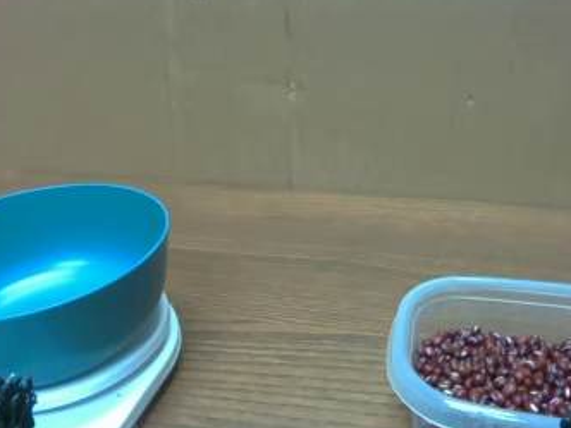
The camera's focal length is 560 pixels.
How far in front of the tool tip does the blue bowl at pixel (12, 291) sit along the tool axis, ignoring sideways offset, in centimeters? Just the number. 25.9
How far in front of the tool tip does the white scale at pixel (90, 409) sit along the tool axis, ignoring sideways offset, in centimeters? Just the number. 16.8
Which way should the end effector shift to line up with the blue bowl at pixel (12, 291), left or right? left
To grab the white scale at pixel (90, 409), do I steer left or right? left
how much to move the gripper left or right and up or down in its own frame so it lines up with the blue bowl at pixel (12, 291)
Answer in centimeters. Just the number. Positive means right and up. (-20.9, -15.0)
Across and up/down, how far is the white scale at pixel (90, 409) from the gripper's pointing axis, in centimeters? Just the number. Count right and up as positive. (-12.5, -17.0)
